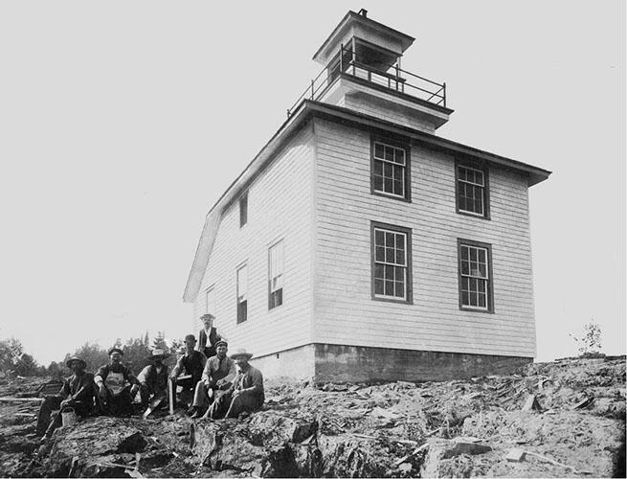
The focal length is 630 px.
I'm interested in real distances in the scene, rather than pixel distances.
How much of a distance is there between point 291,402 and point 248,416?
6.33 feet

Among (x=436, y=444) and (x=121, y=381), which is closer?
(x=436, y=444)

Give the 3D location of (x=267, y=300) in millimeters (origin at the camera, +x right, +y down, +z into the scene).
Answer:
(-1279, 1693, 17531)

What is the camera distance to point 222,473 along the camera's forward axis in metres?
9.02

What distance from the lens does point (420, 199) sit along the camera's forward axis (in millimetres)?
17078

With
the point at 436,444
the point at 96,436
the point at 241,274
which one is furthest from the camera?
the point at 241,274

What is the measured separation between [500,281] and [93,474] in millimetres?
12628

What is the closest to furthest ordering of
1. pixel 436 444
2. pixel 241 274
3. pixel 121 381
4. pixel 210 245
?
pixel 436 444, pixel 121 381, pixel 241 274, pixel 210 245

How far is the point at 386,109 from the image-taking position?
65.3 feet

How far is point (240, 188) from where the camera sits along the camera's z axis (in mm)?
20609

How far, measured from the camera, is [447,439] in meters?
9.05

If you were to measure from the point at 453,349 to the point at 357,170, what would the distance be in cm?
536

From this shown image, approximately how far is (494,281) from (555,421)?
963 centimetres

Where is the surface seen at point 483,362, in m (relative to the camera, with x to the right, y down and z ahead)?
(4.65, 3.36, 17.17)

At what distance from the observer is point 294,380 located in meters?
15.2

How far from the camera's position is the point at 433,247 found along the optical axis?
1700cm

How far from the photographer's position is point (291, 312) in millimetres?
15898

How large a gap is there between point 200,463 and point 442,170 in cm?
1110

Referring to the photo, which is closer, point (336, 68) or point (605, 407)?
point (605, 407)

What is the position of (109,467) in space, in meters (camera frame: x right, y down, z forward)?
(-2.94, 3.28, 9.09)

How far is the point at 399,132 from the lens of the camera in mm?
16703

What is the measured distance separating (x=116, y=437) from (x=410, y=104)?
13.8 m

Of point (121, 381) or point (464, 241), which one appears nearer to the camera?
point (121, 381)
